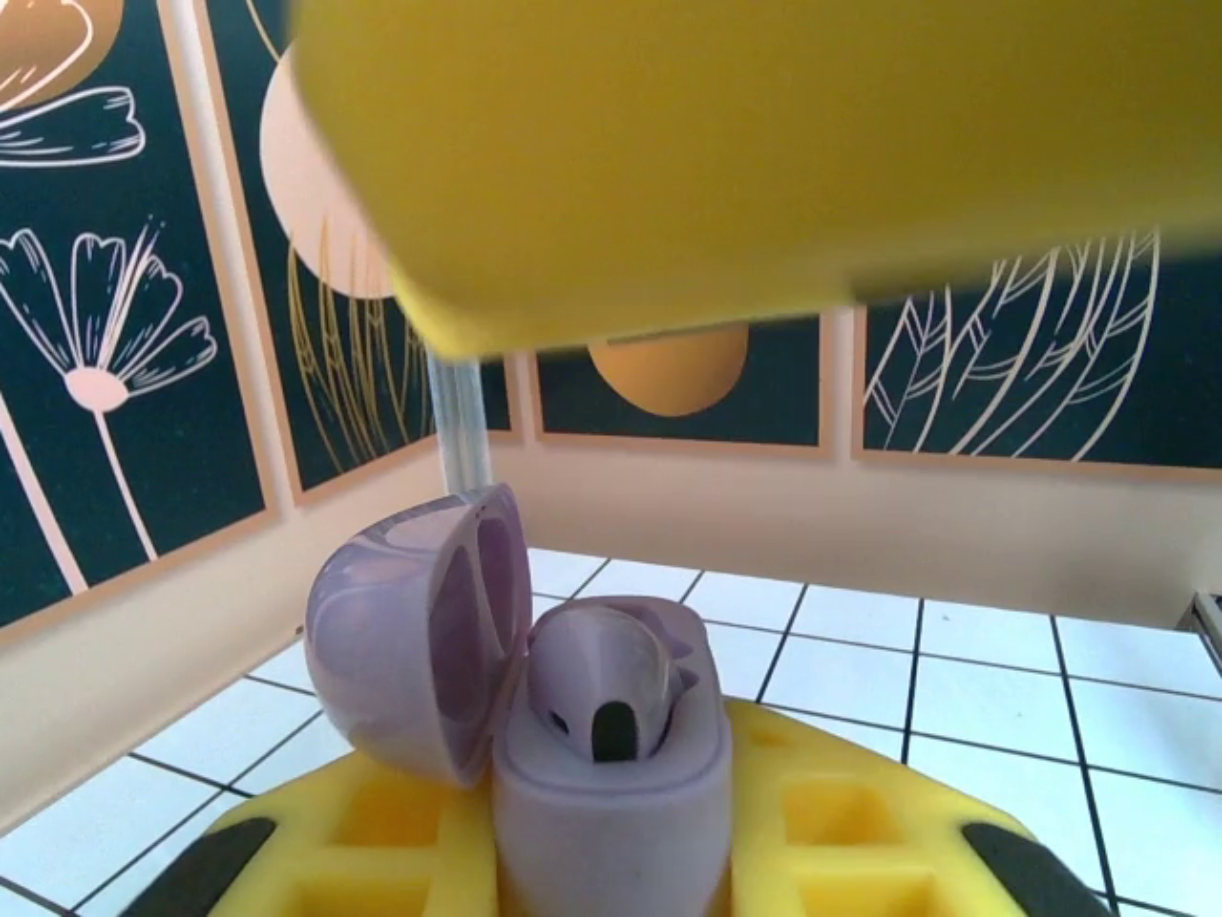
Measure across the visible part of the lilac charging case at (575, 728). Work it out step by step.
Real span ~ 4.3 cm
Endpoints: (368, 529), (724, 872)
Span in pixels = sqrt((724 - 368)**2 + (872 - 529)**2) = 494 px
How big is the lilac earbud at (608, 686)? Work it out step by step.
Real span ~ 1.3 cm
Endpoints: (529, 655), (671, 711)
Span in pixels = sqrt((671 - 529)**2 + (711 - 655)**2) = 153 px
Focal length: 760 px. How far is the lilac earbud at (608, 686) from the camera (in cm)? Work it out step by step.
Distance from the camera = focal length * real span / span in pixels = 760 * 1.3 / 153 = 6.5 cm
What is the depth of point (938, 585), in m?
0.72
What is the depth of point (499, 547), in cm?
8.6
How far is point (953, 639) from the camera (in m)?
0.60
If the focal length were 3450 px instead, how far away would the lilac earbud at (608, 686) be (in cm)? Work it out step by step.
Distance from the camera = focal length * real span / span in pixels = 3450 * 1.3 / 153 = 29.3 cm
